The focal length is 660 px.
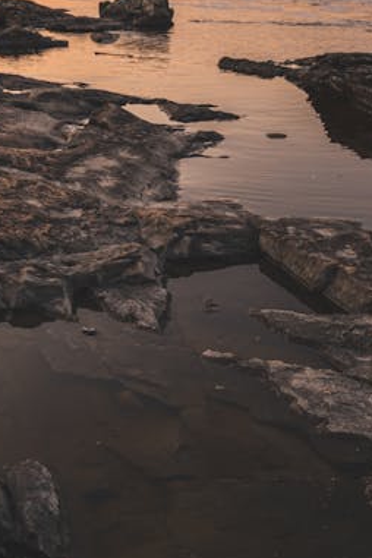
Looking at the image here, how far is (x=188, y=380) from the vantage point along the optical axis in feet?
26.6

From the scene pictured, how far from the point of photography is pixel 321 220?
485 inches

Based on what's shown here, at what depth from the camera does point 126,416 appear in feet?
24.5

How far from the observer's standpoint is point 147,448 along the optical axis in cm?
698

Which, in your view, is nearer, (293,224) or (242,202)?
(293,224)

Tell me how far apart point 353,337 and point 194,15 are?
62504 millimetres

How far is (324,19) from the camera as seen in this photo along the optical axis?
58.9 m

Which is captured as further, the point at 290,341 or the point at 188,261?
the point at 188,261

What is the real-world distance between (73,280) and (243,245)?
335 centimetres

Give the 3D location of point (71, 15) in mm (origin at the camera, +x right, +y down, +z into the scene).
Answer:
(-10394, -23821, 57709)

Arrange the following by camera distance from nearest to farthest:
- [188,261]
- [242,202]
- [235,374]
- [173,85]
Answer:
[235,374], [188,261], [242,202], [173,85]

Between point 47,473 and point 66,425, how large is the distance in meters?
0.97

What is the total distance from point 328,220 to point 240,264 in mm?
2109

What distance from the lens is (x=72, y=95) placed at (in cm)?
2311

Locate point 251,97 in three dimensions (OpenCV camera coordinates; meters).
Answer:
(2.89, -8.05, 28.42)

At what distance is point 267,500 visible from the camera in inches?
250

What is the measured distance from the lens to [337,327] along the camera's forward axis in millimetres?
9034

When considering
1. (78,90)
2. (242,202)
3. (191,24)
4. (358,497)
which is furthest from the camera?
(191,24)

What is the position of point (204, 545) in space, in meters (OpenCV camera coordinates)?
(0.16, 2.26, 5.86)

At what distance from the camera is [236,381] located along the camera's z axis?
810 centimetres

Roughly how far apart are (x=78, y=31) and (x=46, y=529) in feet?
178

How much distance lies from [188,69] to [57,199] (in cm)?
2553

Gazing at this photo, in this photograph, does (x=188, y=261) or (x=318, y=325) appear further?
(x=188, y=261)
